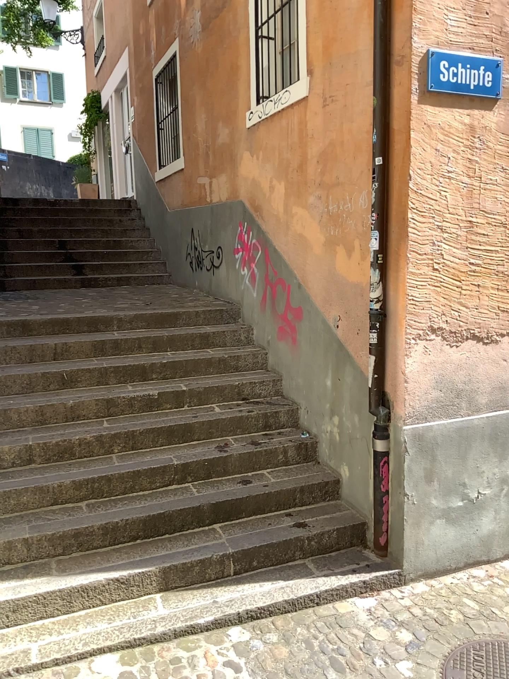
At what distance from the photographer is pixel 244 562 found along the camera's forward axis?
3.29 meters

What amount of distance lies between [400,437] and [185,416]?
5.25 ft

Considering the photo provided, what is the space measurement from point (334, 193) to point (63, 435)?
237 centimetres

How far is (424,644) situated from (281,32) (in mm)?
4201

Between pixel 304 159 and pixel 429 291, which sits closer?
pixel 429 291

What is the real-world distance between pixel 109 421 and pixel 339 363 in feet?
5.41

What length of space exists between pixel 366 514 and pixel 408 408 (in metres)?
0.81

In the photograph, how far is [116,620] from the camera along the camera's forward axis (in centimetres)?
285

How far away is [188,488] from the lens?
143 inches

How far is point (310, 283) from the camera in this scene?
4.08 m

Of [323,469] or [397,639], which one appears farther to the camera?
[323,469]

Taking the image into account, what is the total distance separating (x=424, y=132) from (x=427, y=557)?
2463 mm

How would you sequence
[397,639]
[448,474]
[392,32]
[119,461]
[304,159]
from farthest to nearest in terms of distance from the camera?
[304,159] > [119,461] > [448,474] > [392,32] > [397,639]

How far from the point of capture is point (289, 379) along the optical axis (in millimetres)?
4484

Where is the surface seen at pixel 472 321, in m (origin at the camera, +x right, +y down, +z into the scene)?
(1.27, -0.10, 3.32)

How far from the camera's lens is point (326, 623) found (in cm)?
295

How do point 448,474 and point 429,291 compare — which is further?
point 448,474

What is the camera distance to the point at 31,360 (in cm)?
445

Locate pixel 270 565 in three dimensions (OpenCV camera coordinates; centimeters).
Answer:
(9, 135, 334)

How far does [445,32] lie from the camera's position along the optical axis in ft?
9.88

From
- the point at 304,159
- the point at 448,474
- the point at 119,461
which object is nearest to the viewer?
the point at 448,474

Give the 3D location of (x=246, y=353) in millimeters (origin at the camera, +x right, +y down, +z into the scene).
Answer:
(-77, 131, 4824)

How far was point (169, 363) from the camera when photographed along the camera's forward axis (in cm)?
465
